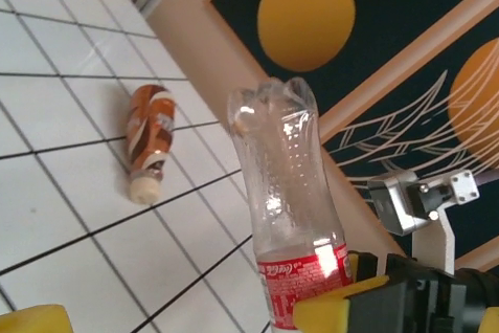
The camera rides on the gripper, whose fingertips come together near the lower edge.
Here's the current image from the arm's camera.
Lateral offset direction of the bottle at (x=297, y=231) relative to the TCP: left or right?
Answer:
right
Would moving the gripper 8 cm in its pointing direction leave it still before the bottle at (x=297, y=231)?
Answer:
yes
